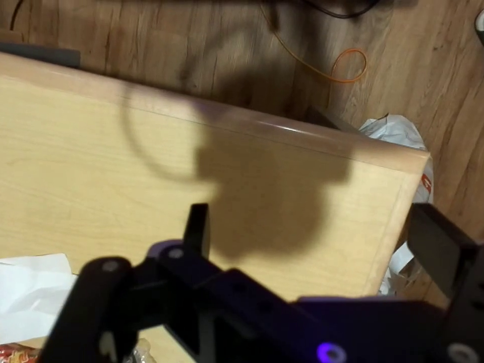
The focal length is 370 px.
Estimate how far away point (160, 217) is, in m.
0.470
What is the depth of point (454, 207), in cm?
122.4
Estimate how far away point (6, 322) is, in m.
0.522
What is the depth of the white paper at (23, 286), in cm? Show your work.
Physical size ≈ 11.9 cm
Edges: (19, 256), (30, 338)
Size in the image = √((30 − 19)² + (338 − 256)²) = 83 px
Distance = focal length × physical size ÷ size in the image = 370 × 11.9 ÷ 83 = 53.0 cm
